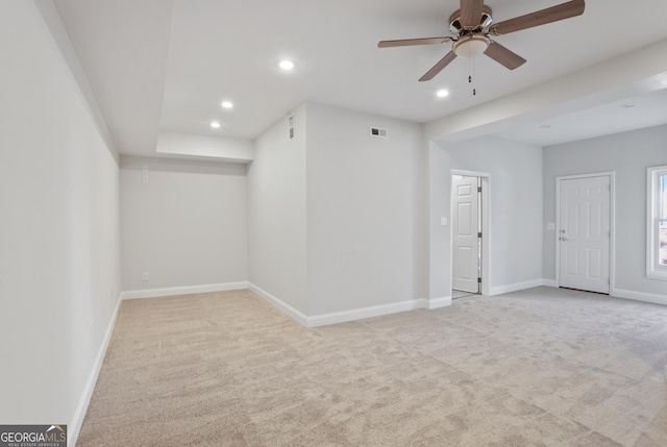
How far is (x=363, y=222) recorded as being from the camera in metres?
4.49

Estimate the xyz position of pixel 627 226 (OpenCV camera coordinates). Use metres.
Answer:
(4.92, 0.05, 5.62)

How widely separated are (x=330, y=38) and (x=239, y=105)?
193 cm

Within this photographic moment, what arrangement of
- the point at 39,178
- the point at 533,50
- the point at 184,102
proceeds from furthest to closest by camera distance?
the point at 184,102 → the point at 533,50 → the point at 39,178

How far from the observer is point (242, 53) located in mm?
2883

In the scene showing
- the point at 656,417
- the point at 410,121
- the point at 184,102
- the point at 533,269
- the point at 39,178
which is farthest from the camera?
the point at 533,269

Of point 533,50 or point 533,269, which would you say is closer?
point 533,50

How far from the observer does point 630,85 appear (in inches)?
116

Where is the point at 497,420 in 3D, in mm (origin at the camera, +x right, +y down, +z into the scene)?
(1070, 1283, 2195)

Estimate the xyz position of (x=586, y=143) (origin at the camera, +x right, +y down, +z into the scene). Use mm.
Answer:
(4603, -1462, 6137)

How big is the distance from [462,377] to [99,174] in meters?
3.81

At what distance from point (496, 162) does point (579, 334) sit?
3.25 metres

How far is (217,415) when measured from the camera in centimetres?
227

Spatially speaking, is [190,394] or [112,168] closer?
[190,394]

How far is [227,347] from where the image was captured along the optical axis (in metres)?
3.48

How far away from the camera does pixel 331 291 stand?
4.26m

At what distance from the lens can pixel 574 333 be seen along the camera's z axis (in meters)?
3.83

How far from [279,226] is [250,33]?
2.77 m

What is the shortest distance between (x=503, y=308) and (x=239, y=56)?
4719 mm

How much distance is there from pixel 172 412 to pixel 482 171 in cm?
554

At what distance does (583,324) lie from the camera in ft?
13.7

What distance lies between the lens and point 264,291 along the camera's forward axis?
5594mm

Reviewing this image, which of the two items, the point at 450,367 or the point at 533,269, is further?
the point at 533,269
